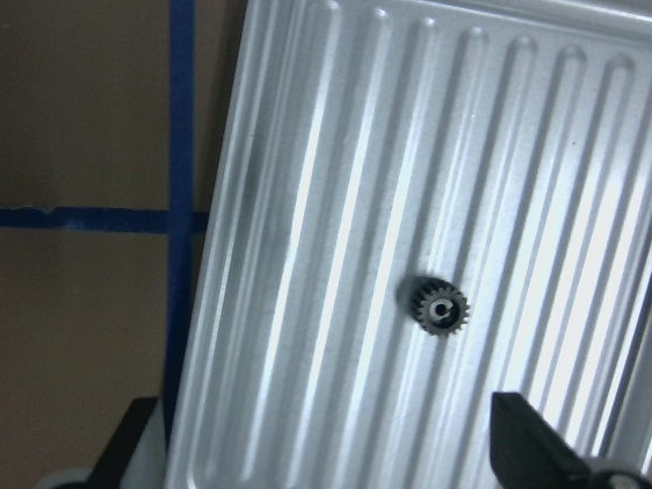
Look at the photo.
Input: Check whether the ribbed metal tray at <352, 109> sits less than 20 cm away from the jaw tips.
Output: Yes.
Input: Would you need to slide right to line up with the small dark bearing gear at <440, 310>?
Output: Yes.
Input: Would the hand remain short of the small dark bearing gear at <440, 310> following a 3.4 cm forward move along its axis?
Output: Yes.
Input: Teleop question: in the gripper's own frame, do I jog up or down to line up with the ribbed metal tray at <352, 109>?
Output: Up.
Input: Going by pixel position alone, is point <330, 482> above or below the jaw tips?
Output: Below.
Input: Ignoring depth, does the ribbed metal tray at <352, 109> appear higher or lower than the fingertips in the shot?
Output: Higher.
